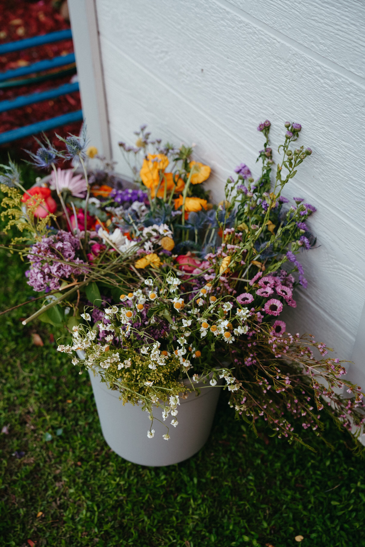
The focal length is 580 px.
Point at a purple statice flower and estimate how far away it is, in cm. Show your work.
Position in the image: (49, 263)
Edge pixels: (33, 288), (72, 235)
Size in the image = √((72 − 33)² + (288 − 235)²) = 66 px
Physical size ≈ 12.2 cm
Distance from the camera = focal length × physical size / size in the image = 580 × 12.2 / 66 = 107.2 cm
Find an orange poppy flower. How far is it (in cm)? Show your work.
Position in the image: (191, 204)
Edge pixels: (175, 204), (208, 205)
Size in the image = √((208 − 175)² + (205 − 204)²) = 33 px
Physical size ≈ 7.0 cm
Distance from the camera = focal length × physical size / size in the image = 580 × 7.0 / 33 = 123.0 cm
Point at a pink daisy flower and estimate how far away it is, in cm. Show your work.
Position in the image: (69, 182)
Edge pixels: (51, 174), (86, 189)
Size in the image = √((86 − 51)² + (189 − 174)²) = 38 px
Physical size ≈ 8.4 cm
Distance from the camera = focal length × physical size / size in the image = 580 × 8.4 / 38 = 128.2 cm
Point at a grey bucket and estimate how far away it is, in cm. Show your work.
Position in the image: (138, 424)
Edge pixels: (100, 421), (210, 429)
Size in the image = √((210 − 100)² + (429 − 421)²) = 110 px
Physical size ≈ 22.1 cm
Distance from the camera = focal length × physical size / size in the image = 580 × 22.1 / 110 = 116.5 cm
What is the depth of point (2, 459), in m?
1.28
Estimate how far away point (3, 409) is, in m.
1.38
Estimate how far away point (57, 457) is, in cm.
129.1
